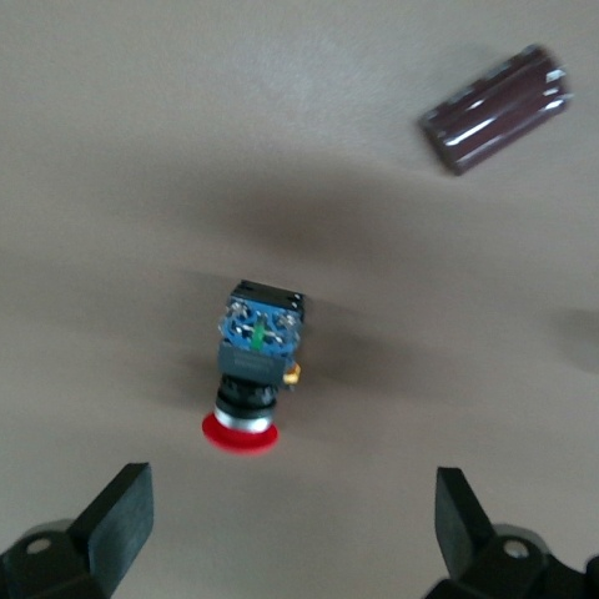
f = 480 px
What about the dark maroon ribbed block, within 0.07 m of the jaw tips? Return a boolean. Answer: False
